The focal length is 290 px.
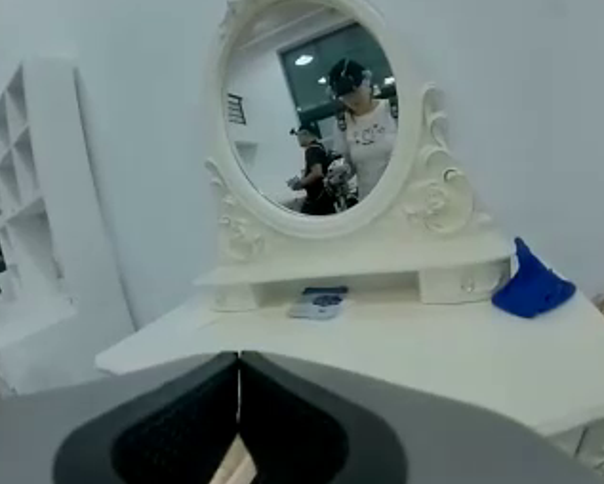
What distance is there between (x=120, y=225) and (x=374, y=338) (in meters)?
1.052

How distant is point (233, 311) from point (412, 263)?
1.465 ft

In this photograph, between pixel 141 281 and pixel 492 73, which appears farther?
pixel 141 281

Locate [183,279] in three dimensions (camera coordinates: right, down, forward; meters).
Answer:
(-0.417, 0.141, 0.975)

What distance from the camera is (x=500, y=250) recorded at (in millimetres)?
510

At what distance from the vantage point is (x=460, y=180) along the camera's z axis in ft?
1.936

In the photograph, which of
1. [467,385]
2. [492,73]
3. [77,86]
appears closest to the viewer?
[467,385]

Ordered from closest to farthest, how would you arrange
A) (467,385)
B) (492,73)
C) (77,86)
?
(467,385) → (492,73) → (77,86)

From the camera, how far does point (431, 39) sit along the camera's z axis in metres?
0.537

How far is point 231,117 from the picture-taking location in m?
0.748

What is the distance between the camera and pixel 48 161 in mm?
849

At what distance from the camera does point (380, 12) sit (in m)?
0.540

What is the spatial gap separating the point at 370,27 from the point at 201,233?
0.748m

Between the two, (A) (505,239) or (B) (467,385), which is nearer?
(B) (467,385)

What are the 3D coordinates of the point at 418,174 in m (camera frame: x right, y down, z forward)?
(0.256, -0.141, 0.616)

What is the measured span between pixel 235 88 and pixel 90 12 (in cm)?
94.8

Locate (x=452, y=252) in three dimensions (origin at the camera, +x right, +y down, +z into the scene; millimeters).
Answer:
(297, 24, 562)

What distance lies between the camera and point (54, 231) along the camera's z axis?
2.853ft

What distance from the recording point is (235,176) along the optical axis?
763 mm

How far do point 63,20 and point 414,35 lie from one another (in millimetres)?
1636

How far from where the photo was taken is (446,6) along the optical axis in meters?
0.504

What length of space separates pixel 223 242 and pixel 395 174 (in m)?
0.502
